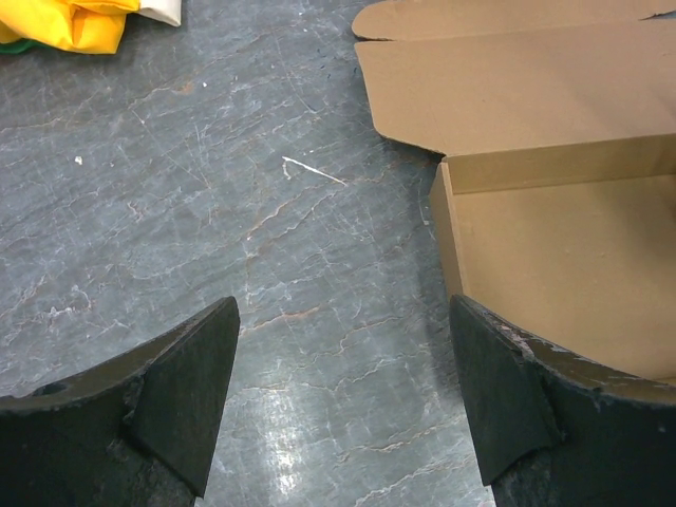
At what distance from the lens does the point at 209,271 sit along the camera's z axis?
360 mm

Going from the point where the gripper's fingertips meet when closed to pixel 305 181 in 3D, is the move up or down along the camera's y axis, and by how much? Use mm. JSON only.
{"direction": "up", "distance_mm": 86}

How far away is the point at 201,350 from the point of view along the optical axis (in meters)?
0.111

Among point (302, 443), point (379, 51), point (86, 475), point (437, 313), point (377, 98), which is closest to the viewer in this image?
point (86, 475)

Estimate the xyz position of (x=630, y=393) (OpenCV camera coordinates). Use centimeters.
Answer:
(4.5, 2.2, 6.4)

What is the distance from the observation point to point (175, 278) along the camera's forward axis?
0.359 m

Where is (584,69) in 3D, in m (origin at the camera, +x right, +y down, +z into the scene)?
(0.242, -0.185, 0.411)

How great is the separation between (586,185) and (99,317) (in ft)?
1.476

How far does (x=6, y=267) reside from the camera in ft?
1.200

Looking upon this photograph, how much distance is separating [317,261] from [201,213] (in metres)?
0.117

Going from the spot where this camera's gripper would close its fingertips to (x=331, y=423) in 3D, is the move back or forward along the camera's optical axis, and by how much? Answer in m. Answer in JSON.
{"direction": "forward", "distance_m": 0.171}

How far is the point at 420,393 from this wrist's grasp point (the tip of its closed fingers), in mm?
209

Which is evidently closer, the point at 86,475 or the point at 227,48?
the point at 86,475

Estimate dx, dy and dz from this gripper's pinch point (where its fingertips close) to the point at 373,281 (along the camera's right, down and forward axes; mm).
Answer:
(27, 5, 206)

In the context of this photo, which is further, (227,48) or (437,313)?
(227,48)

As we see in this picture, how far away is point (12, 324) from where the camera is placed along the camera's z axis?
35.0 cm

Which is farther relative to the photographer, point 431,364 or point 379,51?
point 379,51

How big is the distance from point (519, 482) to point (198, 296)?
0.311 metres

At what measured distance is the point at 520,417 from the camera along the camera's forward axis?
0.289 feet

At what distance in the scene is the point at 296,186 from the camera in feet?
1.262

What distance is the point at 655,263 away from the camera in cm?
35.2

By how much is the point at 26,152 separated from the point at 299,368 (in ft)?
1.129

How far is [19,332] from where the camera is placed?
13.69 inches

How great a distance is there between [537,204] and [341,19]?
28.5cm

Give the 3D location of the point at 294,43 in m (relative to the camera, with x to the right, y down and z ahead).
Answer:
(-0.054, -0.223, 0.437)

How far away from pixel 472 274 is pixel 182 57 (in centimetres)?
37.0

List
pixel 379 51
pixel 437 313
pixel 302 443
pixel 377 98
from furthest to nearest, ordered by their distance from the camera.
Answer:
pixel 379 51
pixel 377 98
pixel 437 313
pixel 302 443
